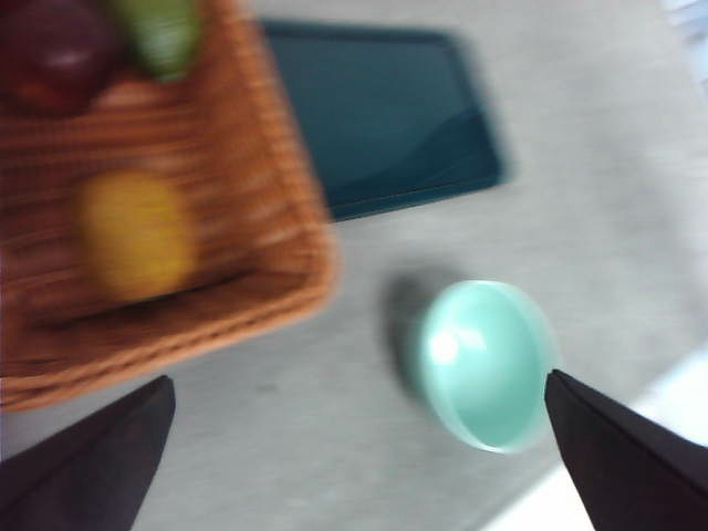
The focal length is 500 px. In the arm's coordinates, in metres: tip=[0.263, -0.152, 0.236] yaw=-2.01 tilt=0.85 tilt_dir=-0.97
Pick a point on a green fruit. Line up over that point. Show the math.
Green fruit: at (160, 28)
Spot straight below the gripper: (185, 424)
Gap right in the picture ~ -0.052 m
Gap up in the picture ~ 0.210 m
Picture right, in the arm's axes = (cos(yaw), sin(yaw)) = (cos(-2.01), sin(-2.01)) = (-0.425, -0.905)
Picture up, in the arm's axes = (-sin(yaw), cos(yaw)) = (0.905, -0.425)
Move = gap right * picture right + gap up * picture up = -0.052 * (-0.425, -0.905) + 0.210 * (0.905, -0.425) = (0.212, -0.042) m
Target = tip + move = (0.263, -0.152) + (0.212, -0.042) = (0.475, -0.194) m
Distance to move = sqrt(0.212**2 + (-0.042)**2) = 0.216 m
Lined up to begin with (within 0.02 m)? 0.216 >= 0.02, so no
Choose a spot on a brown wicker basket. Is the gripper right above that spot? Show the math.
Brown wicker basket: at (217, 129)
Spot straight below the gripper: (185, 424)
Gap right in the picture ~ -0.008 m, after correcting for the viewing angle (in raw pixels, the point is right of the landing spot)
Gap up in the picture ~ 0.181 m
Picture right, in the arm's axes = (cos(yaw), sin(yaw)) = (cos(-2.01), sin(-2.01)) = (-0.425, -0.905)
Picture up, in the arm's axes = (-sin(yaw), cos(yaw)) = (0.905, -0.425)
Move = gap right * picture right + gap up * picture up = -0.008 * (-0.425, -0.905) + 0.181 * (0.905, -0.425) = (0.167, -0.070) m
Target = tip + move = (0.263, -0.152) + (0.167, -0.070) = (0.430, -0.222) m
Distance to move = sqrt(0.167**2 + (-0.070)**2) = 0.181 m
Lined up (within 0.02 m)? 0.181 >= 0.02, so no
